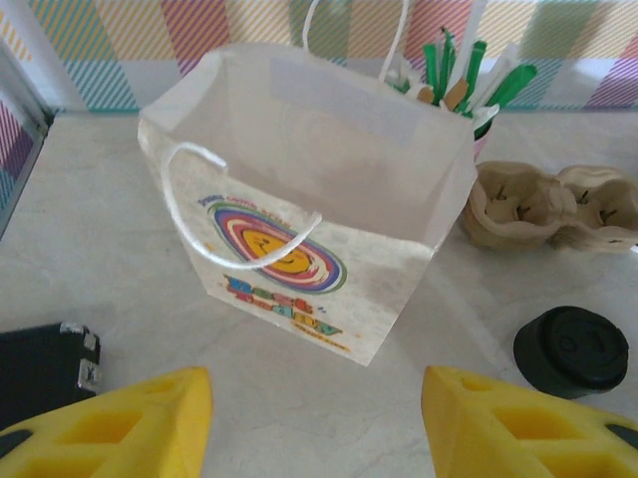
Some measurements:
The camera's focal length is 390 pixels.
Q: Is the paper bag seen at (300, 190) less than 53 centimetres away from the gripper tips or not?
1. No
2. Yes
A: 2.
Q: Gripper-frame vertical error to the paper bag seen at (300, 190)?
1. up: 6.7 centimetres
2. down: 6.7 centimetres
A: 2.
